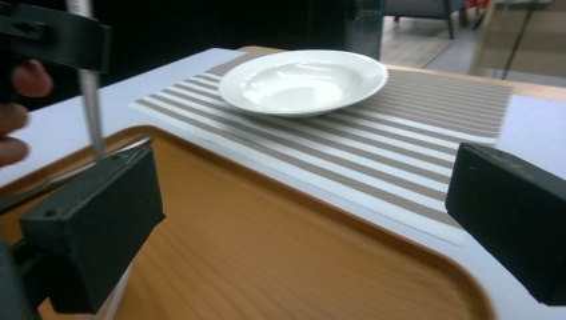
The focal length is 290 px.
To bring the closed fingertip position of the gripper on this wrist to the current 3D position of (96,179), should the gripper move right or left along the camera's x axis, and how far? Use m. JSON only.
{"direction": "left", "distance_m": 0.046}

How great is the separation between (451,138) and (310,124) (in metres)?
0.15

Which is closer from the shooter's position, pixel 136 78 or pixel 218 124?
pixel 218 124

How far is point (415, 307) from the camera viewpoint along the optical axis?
0.16 metres

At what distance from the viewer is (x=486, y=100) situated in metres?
0.35

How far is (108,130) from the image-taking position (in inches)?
14.86

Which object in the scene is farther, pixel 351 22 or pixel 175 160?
pixel 351 22

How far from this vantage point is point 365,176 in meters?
0.26

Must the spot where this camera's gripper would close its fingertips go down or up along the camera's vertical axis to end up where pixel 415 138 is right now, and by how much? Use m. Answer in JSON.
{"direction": "up", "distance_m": 0.029}

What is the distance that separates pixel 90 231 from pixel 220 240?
0.545 feet

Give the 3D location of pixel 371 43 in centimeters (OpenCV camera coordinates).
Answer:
(58.9, -77.0, 190.9)

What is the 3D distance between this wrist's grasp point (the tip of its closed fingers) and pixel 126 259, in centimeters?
6.7

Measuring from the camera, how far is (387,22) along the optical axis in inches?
141.73

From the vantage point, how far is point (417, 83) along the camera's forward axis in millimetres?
407

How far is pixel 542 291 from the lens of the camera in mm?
66

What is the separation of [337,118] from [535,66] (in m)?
1.30

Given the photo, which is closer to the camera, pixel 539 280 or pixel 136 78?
pixel 539 280

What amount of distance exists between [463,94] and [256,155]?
0.28 meters

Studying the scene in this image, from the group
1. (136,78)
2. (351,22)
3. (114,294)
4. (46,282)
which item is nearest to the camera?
(46,282)

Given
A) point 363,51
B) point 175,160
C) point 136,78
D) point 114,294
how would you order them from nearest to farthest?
point 114,294, point 175,160, point 136,78, point 363,51

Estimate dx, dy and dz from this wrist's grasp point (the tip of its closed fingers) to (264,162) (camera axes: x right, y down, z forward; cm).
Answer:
(-2.6, -0.4, 17.7)

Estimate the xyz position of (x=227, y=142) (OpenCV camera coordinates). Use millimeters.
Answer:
(-62, -20, 326)

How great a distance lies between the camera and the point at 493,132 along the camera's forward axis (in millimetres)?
295

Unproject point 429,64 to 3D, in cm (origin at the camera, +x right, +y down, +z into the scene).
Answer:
(117.4, -76.3, 231.1)

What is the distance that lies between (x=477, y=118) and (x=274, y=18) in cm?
118.8

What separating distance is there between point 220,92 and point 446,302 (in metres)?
0.30

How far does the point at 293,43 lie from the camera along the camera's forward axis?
55.04 inches
